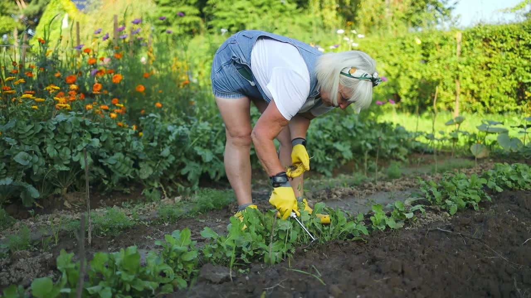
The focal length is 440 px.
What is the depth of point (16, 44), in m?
4.590
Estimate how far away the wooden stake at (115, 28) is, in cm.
536.9
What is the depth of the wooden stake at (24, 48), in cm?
391.0
